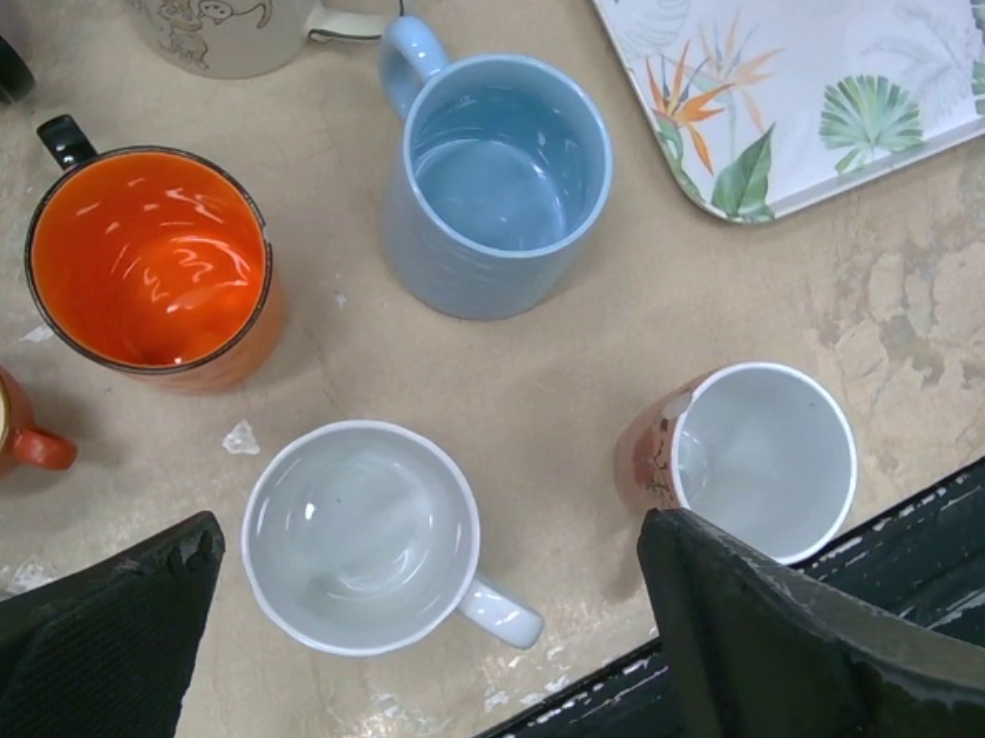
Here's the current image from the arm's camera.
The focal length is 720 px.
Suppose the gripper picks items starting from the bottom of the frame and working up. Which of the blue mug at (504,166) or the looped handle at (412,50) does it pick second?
The looped handle
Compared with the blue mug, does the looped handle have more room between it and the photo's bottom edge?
Yes
